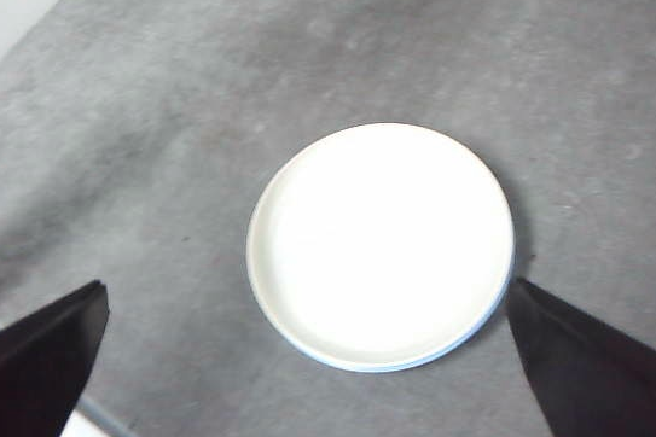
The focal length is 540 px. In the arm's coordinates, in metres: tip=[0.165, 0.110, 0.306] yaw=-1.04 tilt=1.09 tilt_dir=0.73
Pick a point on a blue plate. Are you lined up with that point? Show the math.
Blue plate: at (376, 366)
Going straight down, the gripper lands: below the image
Error right in the image ≈ -0.045 m
Error up in the image ≈ 0.075 m
Image right, in the arm's axes = (cos(yaw), sin(yaw)) = (cos(-1.04), sin(-1.04)) = (0.506, -0.862)
Image up, in the arm's axes = (-sin(yaw), cos(yaw)) = (0.862, 0.506)
Move = error right × image right + error up × image up = -0.045 × (0.506, -0.862) + 0.075 × (0.862, 0.506) = (0.042, 0.077) m
Goal = tip + move = (0.165, 0.110) + (0.042, 0.077) = (0.207, 0.187) m
Length of the move = √(0.042² + 0.077²) = 0.088 m
Lined up (within 0.02 m)? 0.088 ≥ 0.02, so no
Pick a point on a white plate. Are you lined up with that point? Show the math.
White plate: at (381, 242)
Going straight down, the gripper lands: below the image
Error right in the image ≈ -0.035 m
Error up in the image ≈ 0.176 m
Image right, in the arm's axes = (cos(yaw), sin(yaw)) = (cos(-1.04), sin(-1.04)) = (0.506, -0.862)
Image up, in the arm's axes = (-sin(yaw), cos(yaw)) = (0.862, 0.506)
Move = error right × image right + error up × image up = -0.035 × (0.506, -0.862) + 0.176 × (0.862, 0.506) = (0.134, 0.119) m
Goal = tip + move = (0.165, 0.110) + (0.134, 0.119) = (0.299, 0.229) m
Length of the move = √(0.134² + 0.119²) = 0.179 m
Lined up (within 0.02 m)? 0.179 ≥ 0.02, so no
